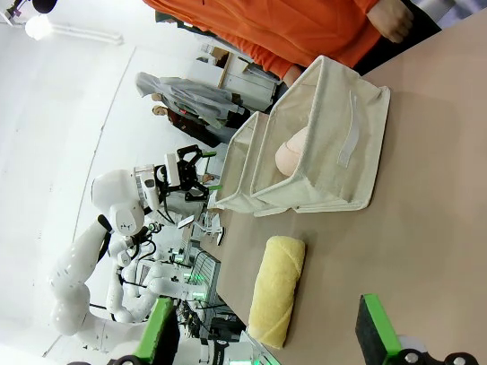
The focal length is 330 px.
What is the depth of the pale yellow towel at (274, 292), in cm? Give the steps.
Real span ≈ 21.5 cm
Edges: (262, 344), (288, 236)
Apparent span = sqrt((288 - 262)^2 + (344 - 236)^2) = 111 px
Distance from the camera = focal length * real span / apparent span = 330 * 21.5 / 111 = 63.9 cm
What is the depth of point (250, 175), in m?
0.734
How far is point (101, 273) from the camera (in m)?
4.202
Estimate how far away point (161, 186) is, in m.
0.775
